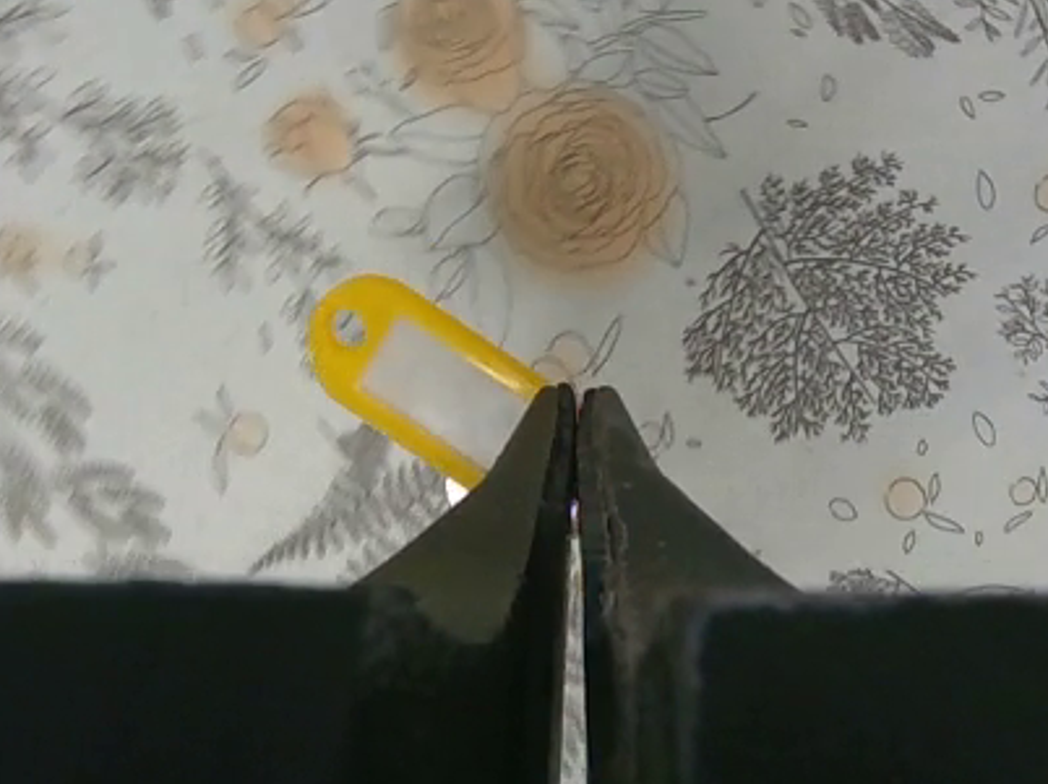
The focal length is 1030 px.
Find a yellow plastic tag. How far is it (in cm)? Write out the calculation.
Location: (400, 360)
Edge pixels: (376, 426), (451, 316)
Size in pixels = sqrt((451 - 376)^2 + (426 - 316)^2) = 133 px
Actual size: about 2.0 cm
Distance = focal length * actual size / size in pixels = 1030 * 2.0 / 133 = 15.5 cm
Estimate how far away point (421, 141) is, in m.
0.22
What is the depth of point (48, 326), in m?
0.22
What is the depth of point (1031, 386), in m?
0.22
